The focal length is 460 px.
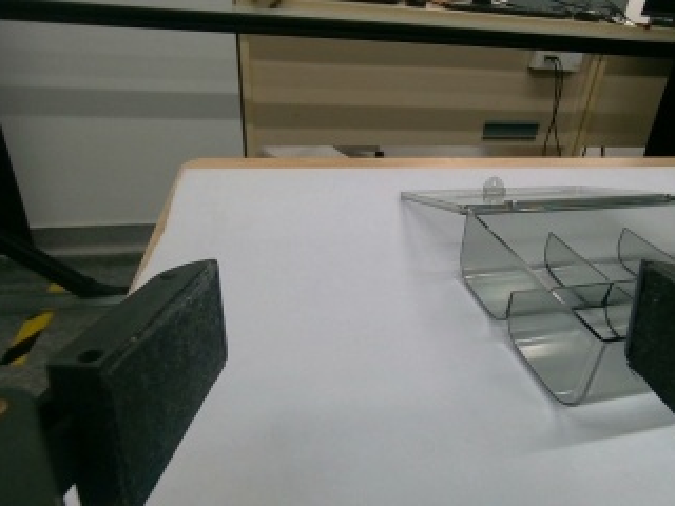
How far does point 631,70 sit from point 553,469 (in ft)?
5.667

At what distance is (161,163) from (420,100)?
2.636ft

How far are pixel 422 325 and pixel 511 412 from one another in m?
0.065

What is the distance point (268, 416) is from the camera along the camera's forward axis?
0.188 m

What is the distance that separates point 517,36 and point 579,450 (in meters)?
1.136

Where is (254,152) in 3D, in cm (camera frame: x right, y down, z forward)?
(-25.6, -31.3, 145.5)

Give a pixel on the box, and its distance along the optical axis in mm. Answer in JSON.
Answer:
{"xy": [562, 317], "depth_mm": 183}

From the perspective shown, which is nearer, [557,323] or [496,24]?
[557,323]

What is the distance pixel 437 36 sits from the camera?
3.429 ft

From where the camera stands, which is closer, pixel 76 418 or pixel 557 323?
pixel 76 418

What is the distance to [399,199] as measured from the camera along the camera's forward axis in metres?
0.389

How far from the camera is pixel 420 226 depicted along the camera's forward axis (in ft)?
1.129

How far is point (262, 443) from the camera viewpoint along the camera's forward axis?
0.579 feet

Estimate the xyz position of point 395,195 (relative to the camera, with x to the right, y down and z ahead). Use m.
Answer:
(0.051, -0.051, 0.397)

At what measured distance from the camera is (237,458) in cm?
17.1

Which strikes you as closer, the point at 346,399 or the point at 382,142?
the point at 346,399

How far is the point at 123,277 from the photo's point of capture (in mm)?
1343

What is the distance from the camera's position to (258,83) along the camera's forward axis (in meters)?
1.344
